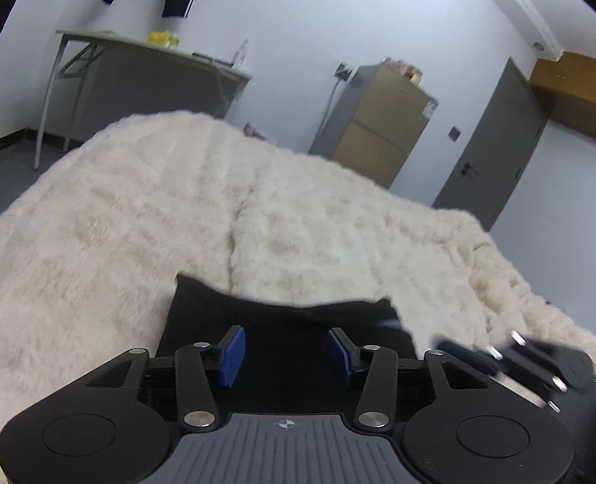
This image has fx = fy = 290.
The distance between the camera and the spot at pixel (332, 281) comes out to 348 millimeters.
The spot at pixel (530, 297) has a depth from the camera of 611 millimeters.
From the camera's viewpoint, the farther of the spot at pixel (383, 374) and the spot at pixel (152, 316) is the spot at pixel (152, 316).
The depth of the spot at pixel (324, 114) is 1647 millimeters.
